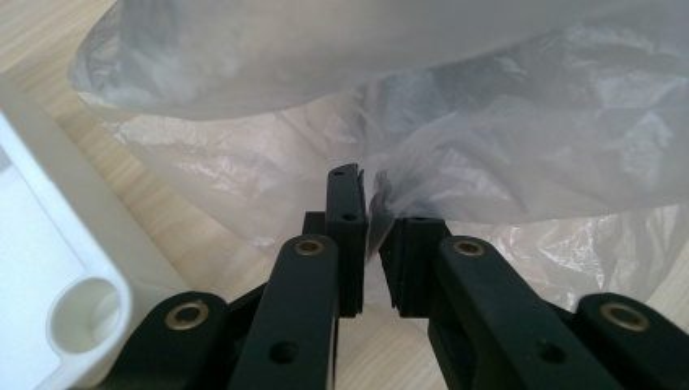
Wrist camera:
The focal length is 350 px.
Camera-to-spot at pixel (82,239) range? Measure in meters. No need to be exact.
0.08 m, roughly.

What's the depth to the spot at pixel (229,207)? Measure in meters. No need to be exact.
Close to 0.17 m.

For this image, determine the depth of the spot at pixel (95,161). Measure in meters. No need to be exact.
0.19 m from the camera.

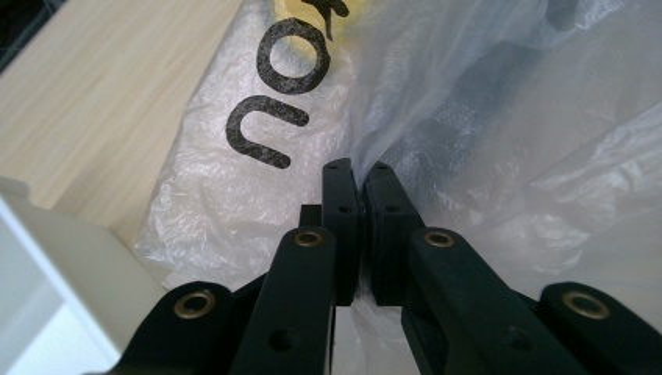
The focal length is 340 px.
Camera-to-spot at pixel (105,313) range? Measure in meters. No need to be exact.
0.15 m, roughly.

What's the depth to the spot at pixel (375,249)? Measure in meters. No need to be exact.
Close to 0.08 m.

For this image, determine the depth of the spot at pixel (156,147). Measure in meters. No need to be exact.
0.25 m from the camera.

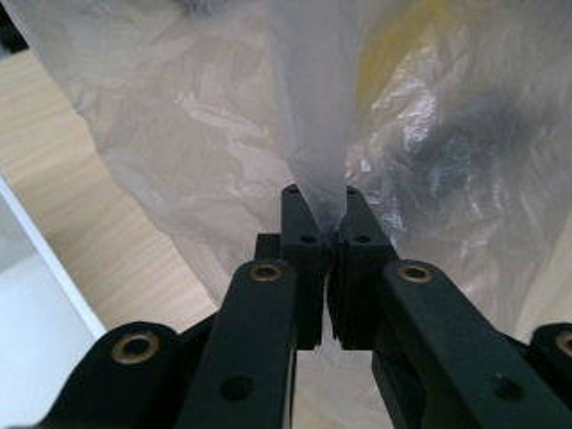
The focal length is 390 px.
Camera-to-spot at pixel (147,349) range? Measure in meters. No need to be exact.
0.06 m, roughly.

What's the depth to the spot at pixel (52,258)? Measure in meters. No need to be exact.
Close to 0.17 m.

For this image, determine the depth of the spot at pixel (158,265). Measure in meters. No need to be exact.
0.26 m from the camera.

